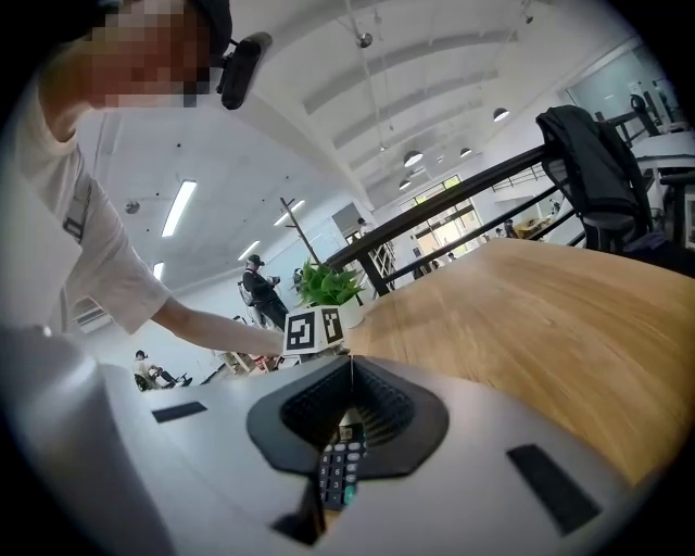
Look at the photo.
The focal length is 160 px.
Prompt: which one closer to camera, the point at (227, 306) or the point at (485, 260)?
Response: the point at (485, 260)

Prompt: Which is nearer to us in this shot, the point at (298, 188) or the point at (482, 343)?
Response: the point at (482, 343)

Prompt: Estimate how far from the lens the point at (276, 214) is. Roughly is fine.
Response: roughly 5.6m

